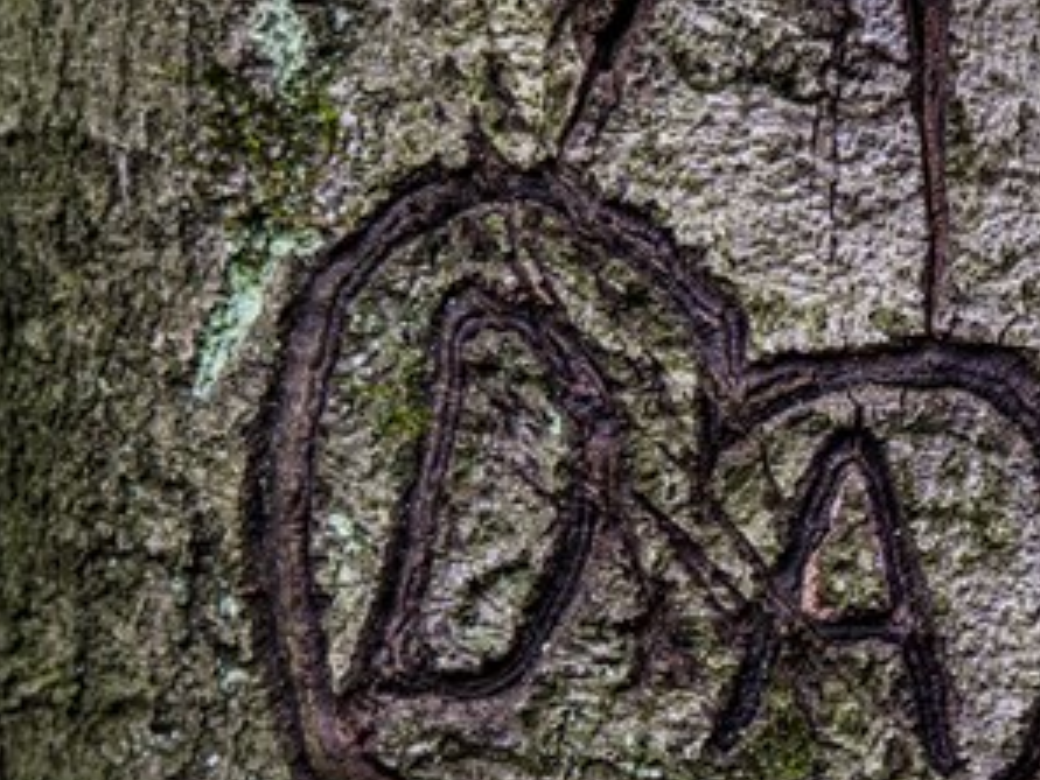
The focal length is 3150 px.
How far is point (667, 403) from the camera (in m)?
0.825
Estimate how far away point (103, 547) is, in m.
0.858
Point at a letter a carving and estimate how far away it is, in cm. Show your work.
Location: (856, 624)
Edges: (838, 431), (940, 771)
Span in the image = sqrt((940 - 838)**2 + (771 - 431)**2) = 355 px
True span ~ 9.3 cm
Depth = focal length * true span / span in the image = 3150 * 9.3 / 355 = 82.5 cm
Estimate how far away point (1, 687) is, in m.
0.887
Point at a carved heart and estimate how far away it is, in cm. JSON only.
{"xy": [562, 578], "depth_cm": 82.7}
